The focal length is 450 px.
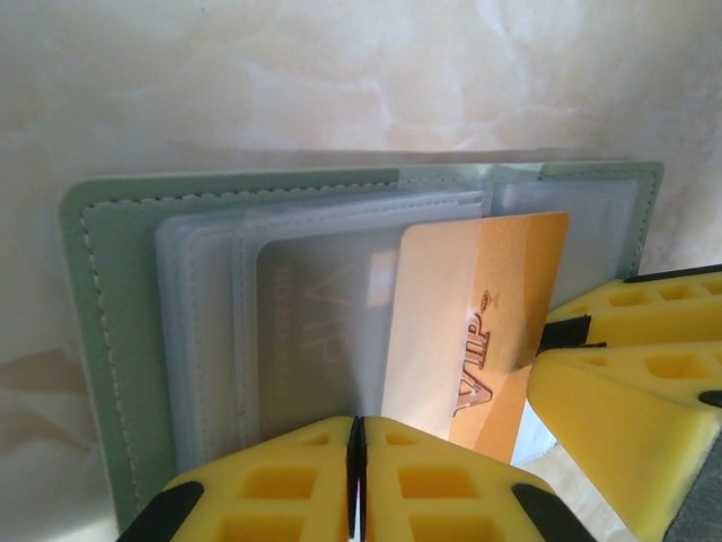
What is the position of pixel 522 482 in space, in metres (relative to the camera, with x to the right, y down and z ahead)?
(0.025, 0.030, 0.064)

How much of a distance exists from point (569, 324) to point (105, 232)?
11.4 cm

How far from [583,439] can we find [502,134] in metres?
0.07

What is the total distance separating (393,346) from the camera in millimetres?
90

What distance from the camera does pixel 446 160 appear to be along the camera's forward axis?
9.6cm

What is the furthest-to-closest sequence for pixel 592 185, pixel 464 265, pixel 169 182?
pixel 592 185
pixel 464 265
pixel 169 182

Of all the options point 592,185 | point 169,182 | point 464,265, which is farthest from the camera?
point 592,185

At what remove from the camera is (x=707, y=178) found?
6.63 inches

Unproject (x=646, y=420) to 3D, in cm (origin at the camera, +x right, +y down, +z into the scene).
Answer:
(5.8, 2.9, 8.7)

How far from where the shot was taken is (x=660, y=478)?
8.6 centimetres

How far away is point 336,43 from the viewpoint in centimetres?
7.5

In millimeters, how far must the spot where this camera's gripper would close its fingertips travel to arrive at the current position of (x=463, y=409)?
30

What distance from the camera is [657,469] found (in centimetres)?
8.6

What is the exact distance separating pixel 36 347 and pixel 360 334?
53 millimetres

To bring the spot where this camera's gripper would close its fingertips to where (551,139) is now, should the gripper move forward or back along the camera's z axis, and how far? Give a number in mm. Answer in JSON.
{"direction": "forward", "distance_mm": 19}

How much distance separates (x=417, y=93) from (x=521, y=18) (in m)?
0.03

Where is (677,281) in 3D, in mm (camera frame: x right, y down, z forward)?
(93, 2, 127)

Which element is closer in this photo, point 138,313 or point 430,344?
point 138,313

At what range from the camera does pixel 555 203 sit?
0.386 feet

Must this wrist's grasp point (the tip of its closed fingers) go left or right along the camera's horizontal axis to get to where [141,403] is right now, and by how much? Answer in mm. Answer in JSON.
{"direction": "left", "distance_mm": 36}

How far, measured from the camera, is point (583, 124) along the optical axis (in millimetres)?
117

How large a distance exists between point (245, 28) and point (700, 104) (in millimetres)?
155

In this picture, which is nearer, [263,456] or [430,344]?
[263,456]

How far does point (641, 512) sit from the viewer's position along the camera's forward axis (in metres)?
0.09

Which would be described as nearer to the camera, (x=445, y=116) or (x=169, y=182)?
(x=169, y=182)

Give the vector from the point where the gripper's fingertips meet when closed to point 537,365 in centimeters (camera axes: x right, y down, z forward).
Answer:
(4.6, -1.1, 2.0)
